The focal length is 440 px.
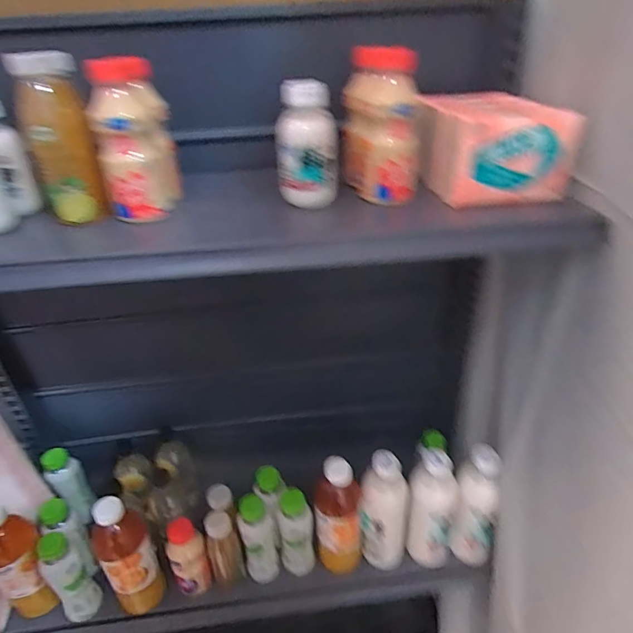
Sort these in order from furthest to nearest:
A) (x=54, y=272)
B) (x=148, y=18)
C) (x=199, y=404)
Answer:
1. (x=199, y=404)
2. (x=148, y=18)
3. (x=54, y=272)

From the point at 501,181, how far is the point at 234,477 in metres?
0.920

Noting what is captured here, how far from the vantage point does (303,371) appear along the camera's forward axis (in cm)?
94.0

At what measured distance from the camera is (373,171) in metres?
0.511

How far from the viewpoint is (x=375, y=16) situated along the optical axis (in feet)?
1.833

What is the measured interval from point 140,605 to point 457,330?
76.3 cm

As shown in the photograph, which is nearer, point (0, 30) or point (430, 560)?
point (0, 30)

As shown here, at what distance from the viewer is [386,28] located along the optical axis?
1.822 feet

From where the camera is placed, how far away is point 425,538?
81.7 centimetres

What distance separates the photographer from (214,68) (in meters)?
0.663

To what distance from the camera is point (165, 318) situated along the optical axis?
832mm

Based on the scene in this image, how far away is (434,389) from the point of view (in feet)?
3.278

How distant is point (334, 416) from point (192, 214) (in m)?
0.649

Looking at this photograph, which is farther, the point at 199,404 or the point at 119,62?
the point at 199,404

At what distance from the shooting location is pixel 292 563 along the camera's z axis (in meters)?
0.827

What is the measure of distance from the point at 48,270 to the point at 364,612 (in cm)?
124.2

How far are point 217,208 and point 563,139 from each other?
0.395 m

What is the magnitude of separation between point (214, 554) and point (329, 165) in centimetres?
70.0

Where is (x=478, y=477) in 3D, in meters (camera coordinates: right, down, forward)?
(0.276, 0.273, 0.753)

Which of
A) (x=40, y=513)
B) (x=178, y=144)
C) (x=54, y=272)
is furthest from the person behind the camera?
(x=40, y=513)

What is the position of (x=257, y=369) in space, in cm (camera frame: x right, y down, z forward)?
(-12.3, 11.1, 92.5)

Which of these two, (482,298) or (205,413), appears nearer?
(482,298)

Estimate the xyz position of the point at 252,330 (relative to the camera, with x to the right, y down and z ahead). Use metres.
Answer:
(-0.127, 0.027, 0.879)
